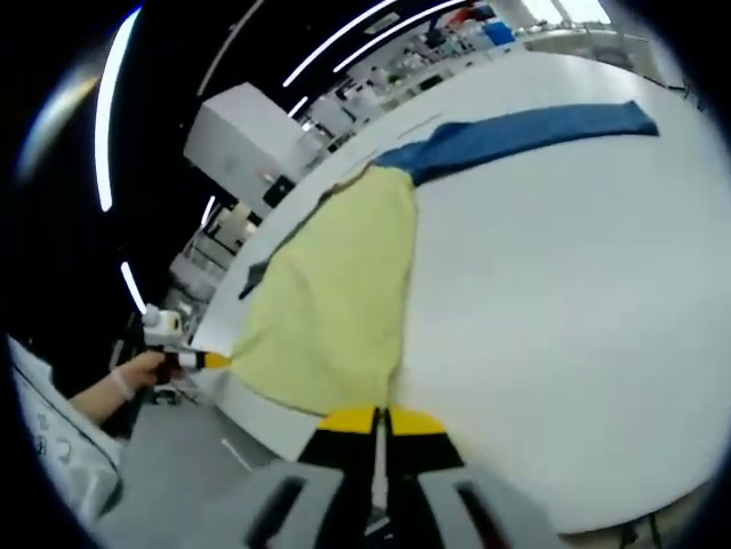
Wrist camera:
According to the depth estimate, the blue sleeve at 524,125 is 7.1 in from the camera.
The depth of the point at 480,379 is 4.0 in.
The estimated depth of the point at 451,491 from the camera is 1.8 in.
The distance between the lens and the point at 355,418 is 3.6 in.
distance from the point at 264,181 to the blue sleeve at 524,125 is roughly 122.8 in
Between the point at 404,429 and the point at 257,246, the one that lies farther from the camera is the point at 257,246.
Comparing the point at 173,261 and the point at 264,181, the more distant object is the point at 173,261.
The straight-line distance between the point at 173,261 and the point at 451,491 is 257.1 in.
